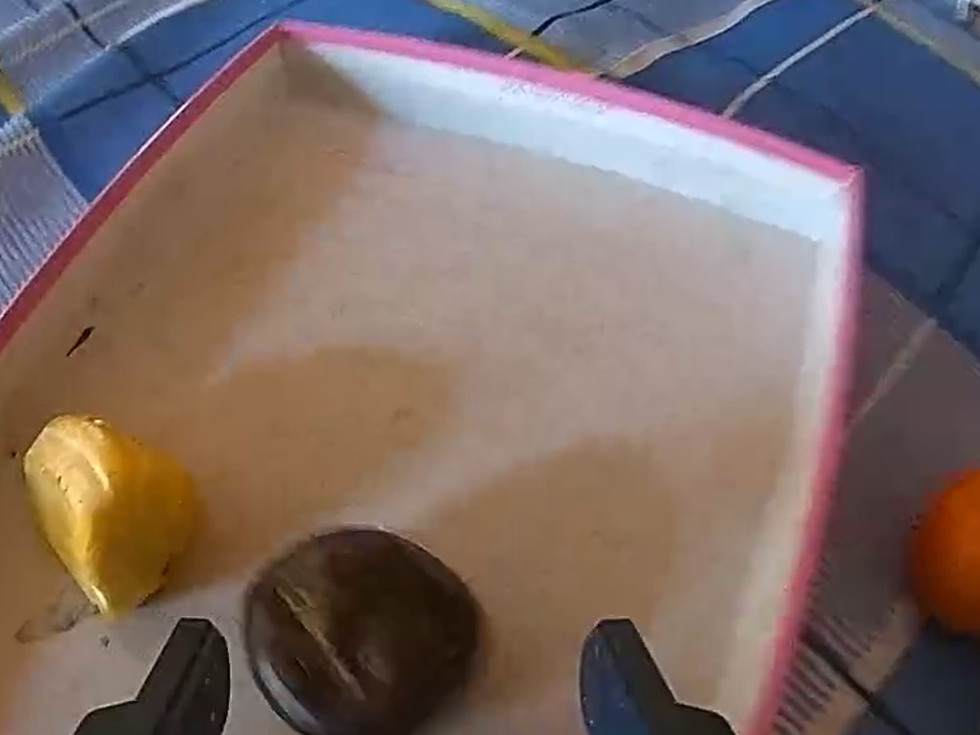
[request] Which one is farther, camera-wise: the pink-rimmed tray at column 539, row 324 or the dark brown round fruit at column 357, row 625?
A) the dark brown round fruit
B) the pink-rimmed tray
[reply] B) the pink-rimmed tray
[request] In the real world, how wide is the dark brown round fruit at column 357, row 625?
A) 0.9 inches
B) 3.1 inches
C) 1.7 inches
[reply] C) 1.7 inches
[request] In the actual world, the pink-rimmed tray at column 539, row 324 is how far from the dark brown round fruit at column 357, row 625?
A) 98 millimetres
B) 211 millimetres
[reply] A) 98 millimetres
